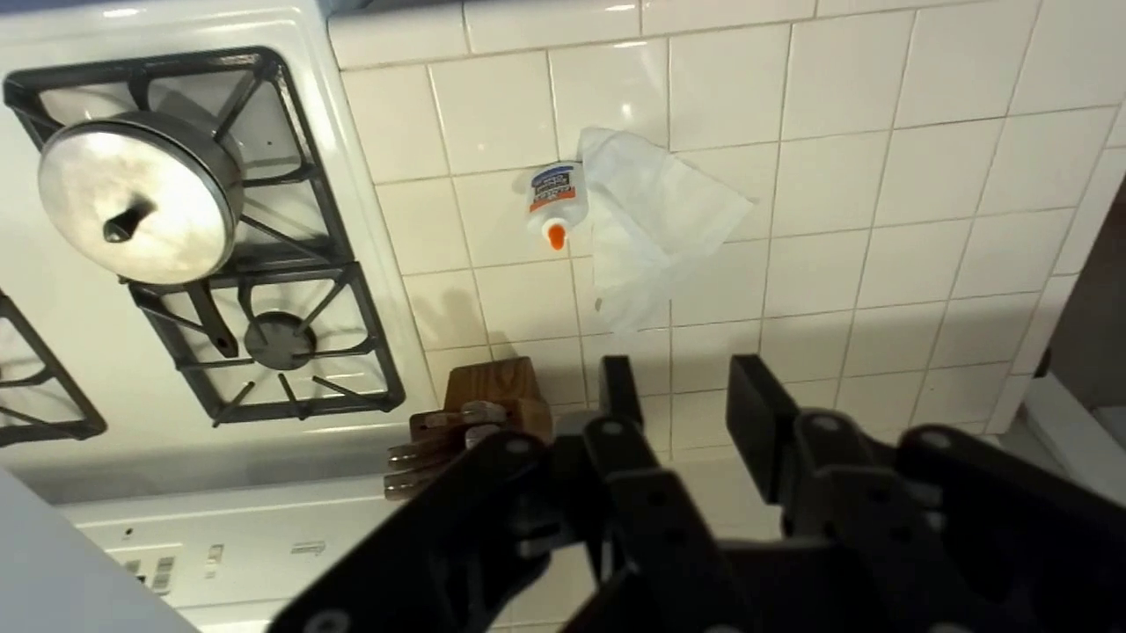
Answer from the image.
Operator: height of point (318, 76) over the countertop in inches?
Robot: It's 0.0 inches up.
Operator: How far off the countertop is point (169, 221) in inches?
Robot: It's 3.7 inches up.
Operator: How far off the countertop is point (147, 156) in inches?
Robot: It's 3.6 inches up.
